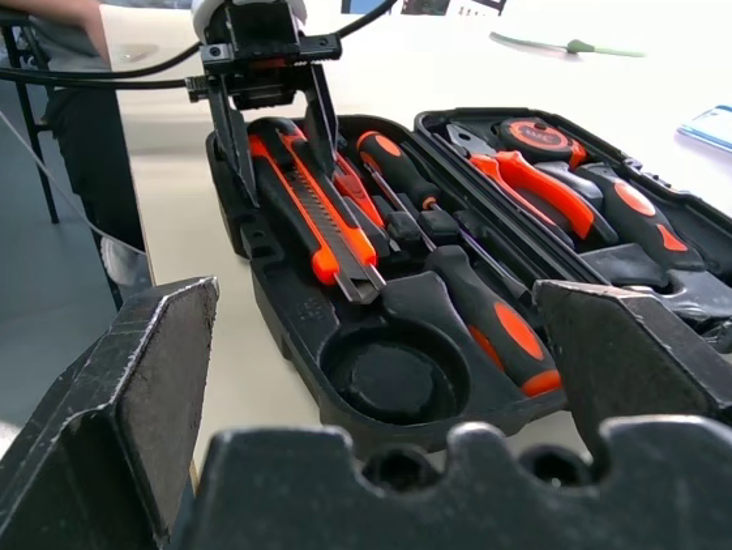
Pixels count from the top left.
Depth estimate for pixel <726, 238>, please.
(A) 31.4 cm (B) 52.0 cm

(A)

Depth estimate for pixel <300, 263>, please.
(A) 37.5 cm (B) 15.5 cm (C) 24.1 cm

(C)

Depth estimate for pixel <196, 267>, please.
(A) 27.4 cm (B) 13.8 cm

(A)

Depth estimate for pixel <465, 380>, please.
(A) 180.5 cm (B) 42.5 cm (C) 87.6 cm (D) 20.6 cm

(D)

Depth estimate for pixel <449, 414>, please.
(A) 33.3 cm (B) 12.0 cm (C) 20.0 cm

(C)

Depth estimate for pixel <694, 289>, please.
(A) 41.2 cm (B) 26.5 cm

(B)

